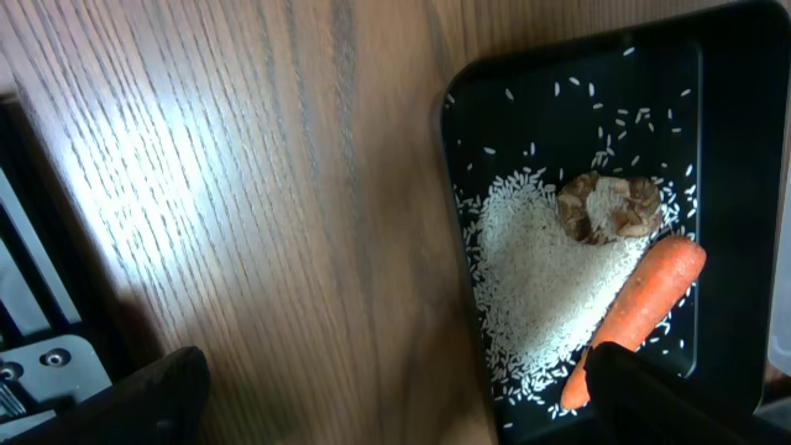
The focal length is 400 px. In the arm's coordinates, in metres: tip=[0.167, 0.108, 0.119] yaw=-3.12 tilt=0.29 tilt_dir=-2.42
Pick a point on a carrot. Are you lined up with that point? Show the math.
Carrot: pixel (669, 270)
Spot straight below the gripper: (343, 221)
Error right in the picture ≈ 0.191 m
Error up in the picture ≈ -0.032 m
Picture right, in the arm's axes = (cos(yaw), sin(yaw)) = (cos(-3.12), sin(-3.12)) = (-1.000, -0.022)
Picture up, in the arm's axes = (-sin(yaw), cos(yaw)) = (0.022, -1.000)
Move = error right · picture right + error up · picture up = 0.191 · (-1.000, -0.022) + (-0.032) · (0.022, -1.000) = (-0.192, 0.028) m
New position = tip + move = (0.167, 0.108) + (-0.192, 0.028) = (-0.025, 0.136) m
Distance to move = √((-0.192)² + 0.028²) = 0.194 m
Lined up (within 0.02 m)? 0.194 ≥ 0.02, so no
